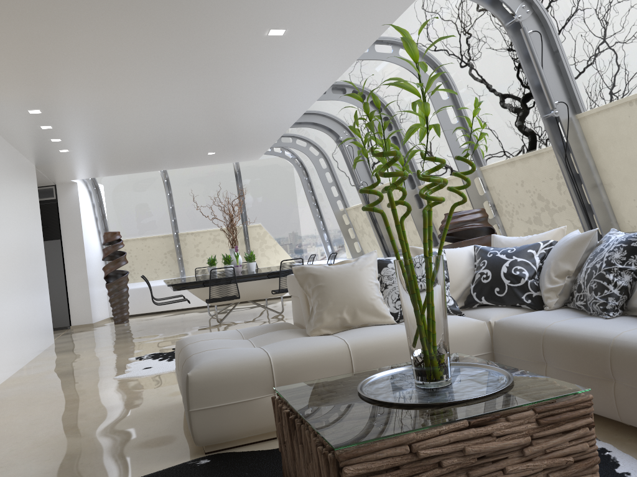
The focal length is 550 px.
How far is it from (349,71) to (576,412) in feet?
19.5

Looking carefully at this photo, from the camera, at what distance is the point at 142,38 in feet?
14.8

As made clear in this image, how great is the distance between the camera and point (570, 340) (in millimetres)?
2769

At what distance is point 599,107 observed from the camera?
4.57 m

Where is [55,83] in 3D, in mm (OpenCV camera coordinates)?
(-2540, -1497, 5320)

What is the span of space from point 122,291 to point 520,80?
837cm

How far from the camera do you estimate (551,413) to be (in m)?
1.88

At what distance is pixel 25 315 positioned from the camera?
7.21 meters

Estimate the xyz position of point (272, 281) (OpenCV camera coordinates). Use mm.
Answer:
(-722, 664, 8592)

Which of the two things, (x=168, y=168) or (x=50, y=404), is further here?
(x=168, y=168)

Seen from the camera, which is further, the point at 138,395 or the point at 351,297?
the point at 138,395

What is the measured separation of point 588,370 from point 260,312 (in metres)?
7.59

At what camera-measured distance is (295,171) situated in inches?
481

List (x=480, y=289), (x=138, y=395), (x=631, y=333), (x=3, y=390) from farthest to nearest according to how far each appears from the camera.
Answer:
1. (x=3, y=390)
2. (x=138, y=395)
3. (x=480, y=289)
4. (x=631, y=333)

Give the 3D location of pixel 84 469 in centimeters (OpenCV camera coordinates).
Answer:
(-124, 123, 293)

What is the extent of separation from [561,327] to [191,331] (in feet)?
20.9

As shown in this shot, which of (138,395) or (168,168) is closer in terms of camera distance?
(138,395)

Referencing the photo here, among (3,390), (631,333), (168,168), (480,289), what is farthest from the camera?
(168,168)

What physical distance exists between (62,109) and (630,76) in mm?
5600

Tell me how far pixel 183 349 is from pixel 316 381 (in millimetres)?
1483

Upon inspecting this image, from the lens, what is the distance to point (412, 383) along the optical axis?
7.49ft

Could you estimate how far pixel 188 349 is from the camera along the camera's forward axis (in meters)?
3.58

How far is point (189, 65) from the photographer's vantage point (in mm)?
5259
